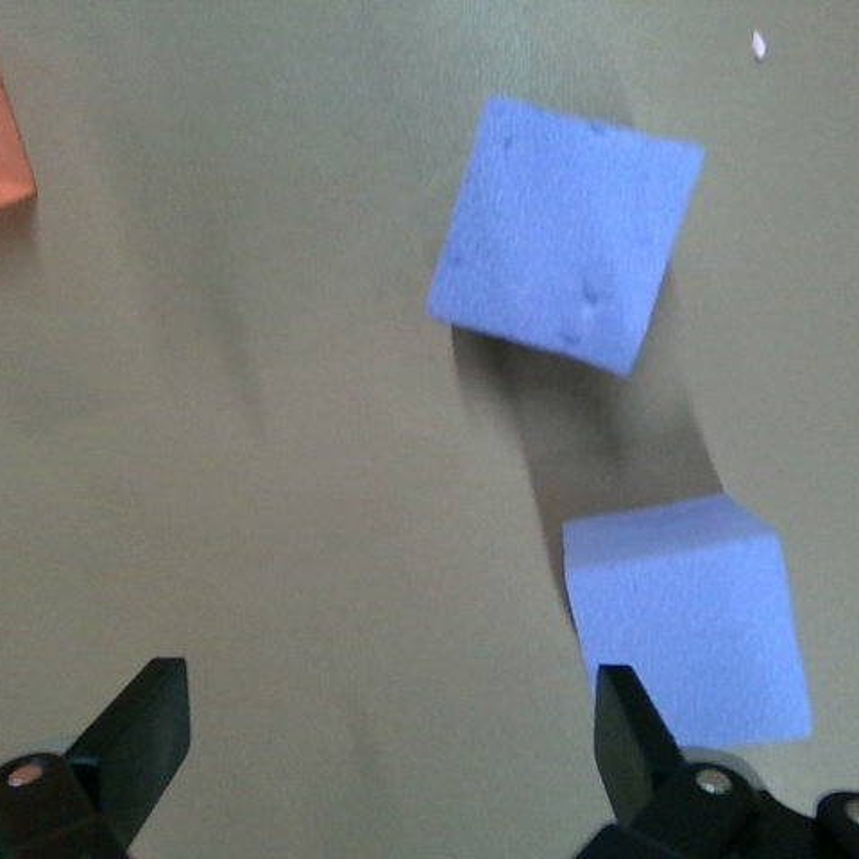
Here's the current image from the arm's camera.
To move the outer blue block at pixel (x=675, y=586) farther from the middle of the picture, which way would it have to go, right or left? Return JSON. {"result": "right"}
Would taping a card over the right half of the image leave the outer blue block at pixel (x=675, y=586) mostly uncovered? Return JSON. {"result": "no"}
